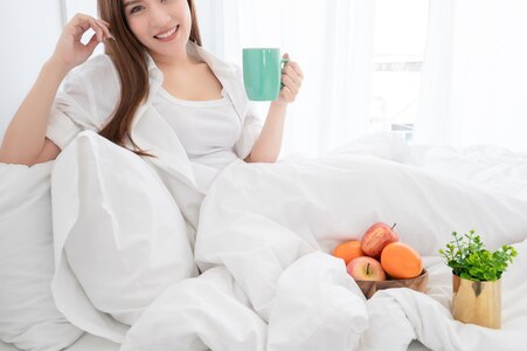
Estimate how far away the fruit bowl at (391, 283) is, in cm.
81.2
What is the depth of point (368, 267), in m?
0.84
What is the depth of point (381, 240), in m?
0.90
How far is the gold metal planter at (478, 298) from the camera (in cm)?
72.4
